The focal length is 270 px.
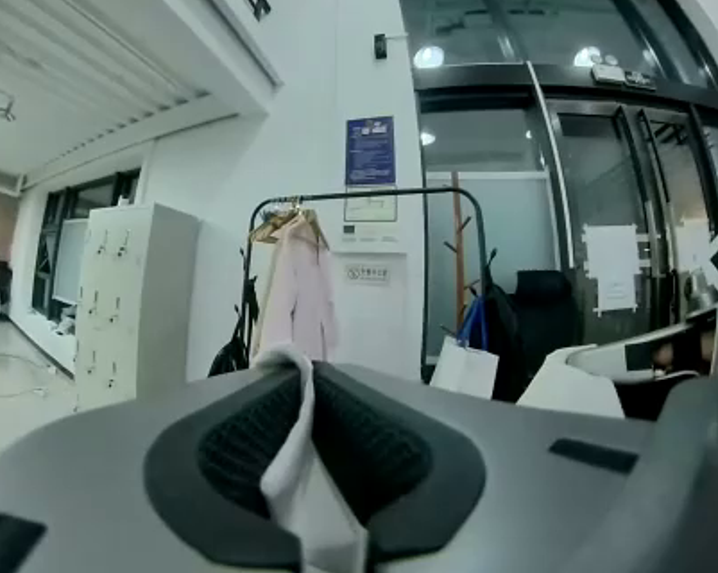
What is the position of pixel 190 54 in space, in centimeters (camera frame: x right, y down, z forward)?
(-89.4, -127.3, 96.4)

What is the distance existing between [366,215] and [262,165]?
832 mm

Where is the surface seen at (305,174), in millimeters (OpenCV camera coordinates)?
(-328, -707, 1592)

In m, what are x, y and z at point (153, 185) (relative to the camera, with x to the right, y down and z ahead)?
(-1.826, -0.856, 1.863)

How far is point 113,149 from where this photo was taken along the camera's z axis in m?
1.909

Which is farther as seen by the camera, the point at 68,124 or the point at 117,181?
the point at 117,181

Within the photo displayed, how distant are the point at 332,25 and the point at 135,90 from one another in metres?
1.770

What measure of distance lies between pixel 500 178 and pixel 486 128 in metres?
0.445

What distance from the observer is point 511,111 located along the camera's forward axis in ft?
5.842

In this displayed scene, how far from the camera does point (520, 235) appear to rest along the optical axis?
173.7cm

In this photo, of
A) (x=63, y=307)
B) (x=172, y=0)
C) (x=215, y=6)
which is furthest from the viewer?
(x=63, y=307)

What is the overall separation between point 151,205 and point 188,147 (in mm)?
854

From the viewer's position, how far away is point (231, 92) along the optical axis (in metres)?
1.356

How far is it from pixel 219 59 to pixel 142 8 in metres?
0.522

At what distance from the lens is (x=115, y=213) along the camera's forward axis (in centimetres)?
137.2

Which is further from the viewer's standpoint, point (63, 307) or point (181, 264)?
point (63, 307)

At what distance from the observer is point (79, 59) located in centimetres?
85.3

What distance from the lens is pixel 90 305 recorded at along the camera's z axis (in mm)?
1420

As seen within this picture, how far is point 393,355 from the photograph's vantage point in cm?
153.1

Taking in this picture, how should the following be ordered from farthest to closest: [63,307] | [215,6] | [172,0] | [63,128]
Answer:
1. [63,307]
2. [63,128]
3. [215,6]
4. [172,0]

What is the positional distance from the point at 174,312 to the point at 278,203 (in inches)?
44.02

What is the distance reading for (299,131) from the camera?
1605mm

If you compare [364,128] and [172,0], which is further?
[364,128]
